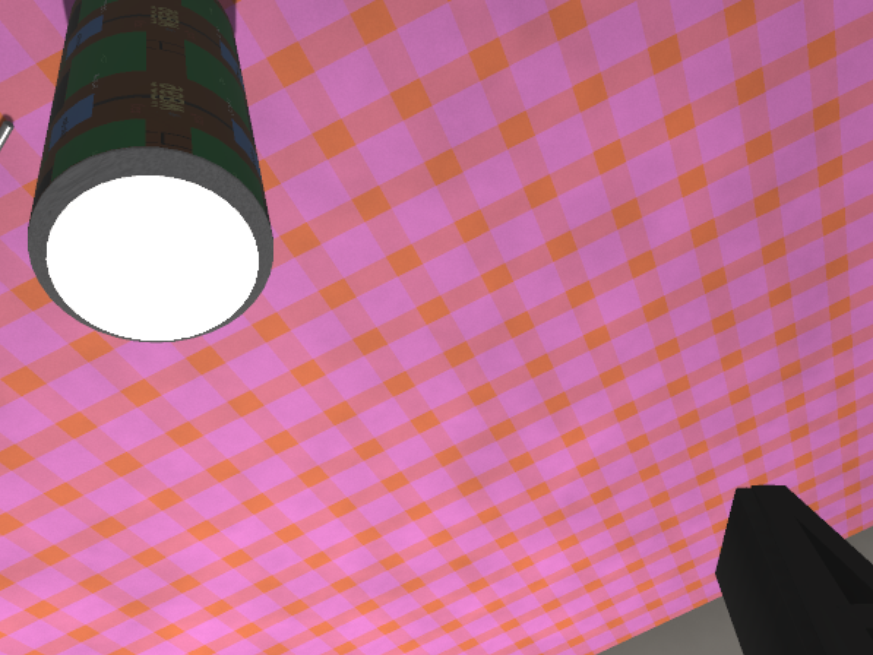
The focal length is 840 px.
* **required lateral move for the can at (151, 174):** left
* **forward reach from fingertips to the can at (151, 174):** 10 centimetres
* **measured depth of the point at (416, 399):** 43 centimetres
